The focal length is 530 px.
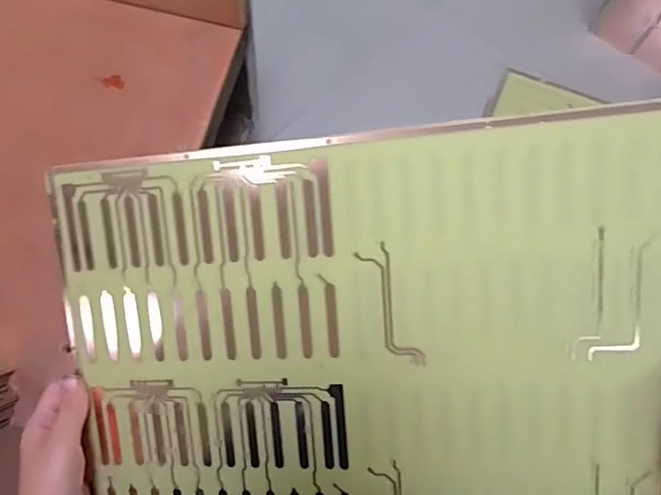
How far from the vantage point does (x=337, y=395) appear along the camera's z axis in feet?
1.246

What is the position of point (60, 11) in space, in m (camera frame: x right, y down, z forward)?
(-0.362, -0.311, 0.692)

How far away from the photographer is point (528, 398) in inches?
14.51

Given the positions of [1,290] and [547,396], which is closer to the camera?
[547,396]

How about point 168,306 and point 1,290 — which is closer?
point 168,306

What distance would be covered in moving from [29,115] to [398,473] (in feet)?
2.127

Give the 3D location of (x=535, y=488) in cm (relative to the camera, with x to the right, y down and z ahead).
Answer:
(14.2, 17.0, 37.6)

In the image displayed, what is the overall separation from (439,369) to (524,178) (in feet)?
0.449

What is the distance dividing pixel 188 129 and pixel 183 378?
0.395m

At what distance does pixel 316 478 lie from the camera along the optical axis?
38.8 centimetres

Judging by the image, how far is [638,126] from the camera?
335 millimetres

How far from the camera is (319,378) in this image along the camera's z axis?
1.245ft

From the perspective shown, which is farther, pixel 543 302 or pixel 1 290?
pixel 1 290

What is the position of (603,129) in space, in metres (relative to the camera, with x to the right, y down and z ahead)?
(0.160, -0.069, 0.336)

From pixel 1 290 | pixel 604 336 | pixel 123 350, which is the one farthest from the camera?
pixel 1 290

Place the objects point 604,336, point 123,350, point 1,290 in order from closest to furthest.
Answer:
point 604,336 → point 123,350 → point 1,290

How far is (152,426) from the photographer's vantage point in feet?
1.310

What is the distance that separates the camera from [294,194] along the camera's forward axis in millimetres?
364

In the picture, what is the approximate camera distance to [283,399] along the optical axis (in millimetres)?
385

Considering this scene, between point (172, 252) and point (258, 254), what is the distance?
65 millimetres

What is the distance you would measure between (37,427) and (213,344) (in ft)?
0.500

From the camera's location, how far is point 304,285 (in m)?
0.372

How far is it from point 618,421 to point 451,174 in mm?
196
